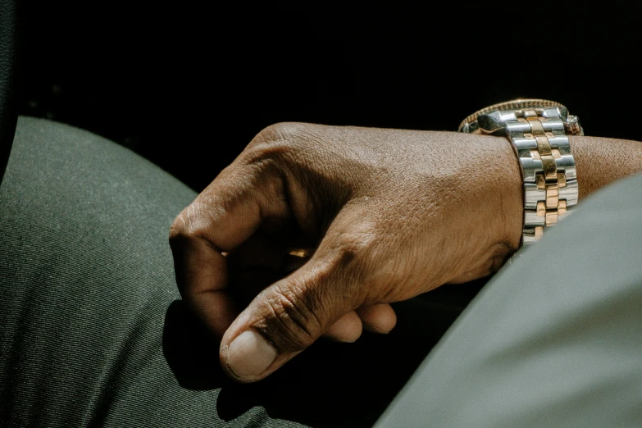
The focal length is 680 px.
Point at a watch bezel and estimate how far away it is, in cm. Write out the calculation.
Position in the image: (511, 107)
Edge pixels: (459, 124), (562, 104)
Size in the image = sqrt((562 - 459)^2 + (124 - 104)^2) = 105 px
True size ≈ 3.9 cm
Depth = focal length * true size / size in the image = 680 * 3.9 / 105 = 25.3 cm
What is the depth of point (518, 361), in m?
0.146
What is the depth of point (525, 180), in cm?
22.7
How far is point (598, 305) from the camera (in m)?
0.146
